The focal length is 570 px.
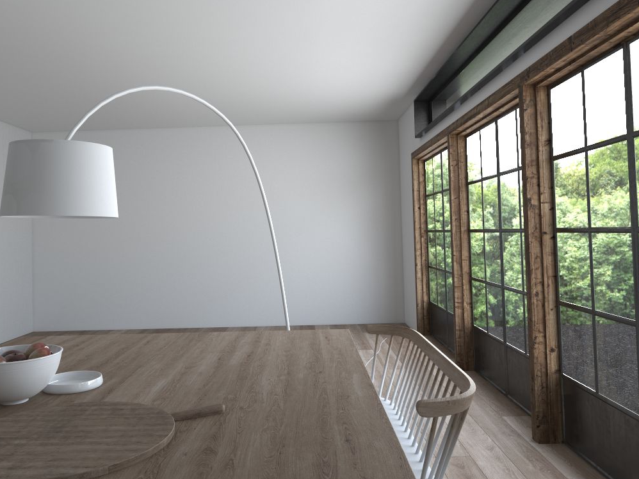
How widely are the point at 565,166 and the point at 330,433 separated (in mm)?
2420

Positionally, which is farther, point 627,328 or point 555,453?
point 555,453

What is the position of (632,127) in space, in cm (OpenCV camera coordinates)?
(142, -51, 264)

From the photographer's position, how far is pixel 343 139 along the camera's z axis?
797 cm

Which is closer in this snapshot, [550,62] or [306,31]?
[550,62]

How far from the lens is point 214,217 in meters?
7.93

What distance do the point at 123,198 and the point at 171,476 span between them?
280 inches

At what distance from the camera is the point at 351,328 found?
768cm

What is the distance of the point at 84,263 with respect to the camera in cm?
789

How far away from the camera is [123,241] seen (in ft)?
25.9

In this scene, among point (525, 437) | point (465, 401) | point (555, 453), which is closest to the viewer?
point (465, 401)

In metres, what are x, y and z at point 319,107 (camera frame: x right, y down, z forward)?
(-0.01, -1.64, 6.96)

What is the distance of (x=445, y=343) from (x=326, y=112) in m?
3.21

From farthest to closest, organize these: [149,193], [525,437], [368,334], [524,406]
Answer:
[149,193], [368,334], [524,406], [525,437]

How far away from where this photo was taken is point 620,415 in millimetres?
2880

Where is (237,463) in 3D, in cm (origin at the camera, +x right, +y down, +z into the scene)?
(-20, 54, 138)

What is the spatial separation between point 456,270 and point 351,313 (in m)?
2.93

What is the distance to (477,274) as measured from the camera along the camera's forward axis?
509 cm

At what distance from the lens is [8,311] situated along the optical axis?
720 cm

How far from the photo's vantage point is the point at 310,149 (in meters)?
7.96

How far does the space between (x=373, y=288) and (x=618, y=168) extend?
537 cm

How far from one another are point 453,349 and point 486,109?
2757 mm

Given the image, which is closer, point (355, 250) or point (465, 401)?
point (465, 401)
